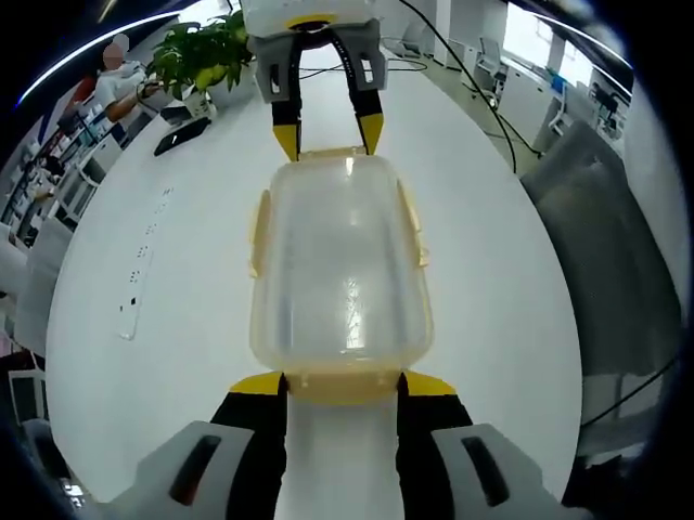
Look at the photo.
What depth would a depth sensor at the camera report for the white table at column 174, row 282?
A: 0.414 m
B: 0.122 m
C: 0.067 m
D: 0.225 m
D
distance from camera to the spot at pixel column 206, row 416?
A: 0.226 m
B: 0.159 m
B
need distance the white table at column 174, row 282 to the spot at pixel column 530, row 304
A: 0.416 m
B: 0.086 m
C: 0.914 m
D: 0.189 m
A
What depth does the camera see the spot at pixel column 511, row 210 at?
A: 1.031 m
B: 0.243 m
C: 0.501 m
B
